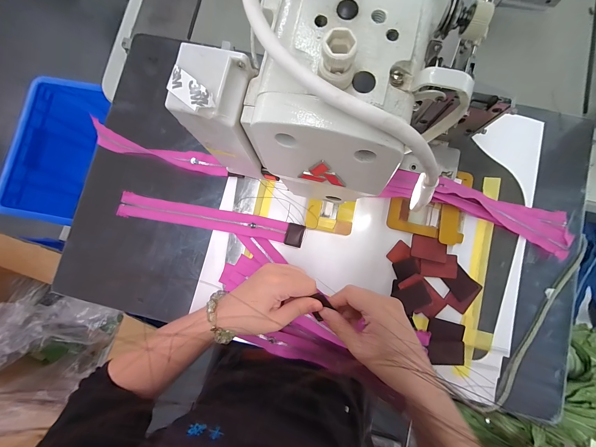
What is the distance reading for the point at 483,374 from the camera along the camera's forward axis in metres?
0.355

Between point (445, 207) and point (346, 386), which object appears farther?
point (346, 386)

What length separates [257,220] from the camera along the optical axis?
38.7 centimetres

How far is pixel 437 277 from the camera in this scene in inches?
14.62

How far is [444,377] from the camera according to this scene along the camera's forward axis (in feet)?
1.158

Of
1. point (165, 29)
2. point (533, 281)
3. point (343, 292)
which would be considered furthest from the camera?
point (165, 29)

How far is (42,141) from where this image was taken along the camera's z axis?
66.2cm

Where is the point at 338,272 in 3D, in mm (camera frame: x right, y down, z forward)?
(62, 74, 383)

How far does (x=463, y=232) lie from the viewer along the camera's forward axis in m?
0.380

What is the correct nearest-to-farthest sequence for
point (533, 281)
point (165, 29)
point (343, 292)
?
1. point (343, 292)
2. point (533, 281)
3. point (165, 29)

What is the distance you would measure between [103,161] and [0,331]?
0.525 m

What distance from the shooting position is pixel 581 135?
1.301ft

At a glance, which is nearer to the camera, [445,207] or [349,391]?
[445,207]

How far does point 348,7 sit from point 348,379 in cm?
57.8

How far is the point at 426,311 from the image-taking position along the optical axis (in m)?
0.367

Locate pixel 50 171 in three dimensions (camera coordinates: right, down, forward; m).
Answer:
(-0.685, -0.145, 0.695)

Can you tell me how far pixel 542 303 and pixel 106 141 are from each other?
71.3cm

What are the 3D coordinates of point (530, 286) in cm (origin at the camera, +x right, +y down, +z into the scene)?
(34.2, 9.3, 36.9)

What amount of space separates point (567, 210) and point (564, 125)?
0.450ft

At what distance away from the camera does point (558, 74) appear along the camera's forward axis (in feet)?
1.338

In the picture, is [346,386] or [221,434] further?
[346,386]

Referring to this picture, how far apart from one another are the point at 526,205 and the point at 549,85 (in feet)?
0.677

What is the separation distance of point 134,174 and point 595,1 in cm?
82.9
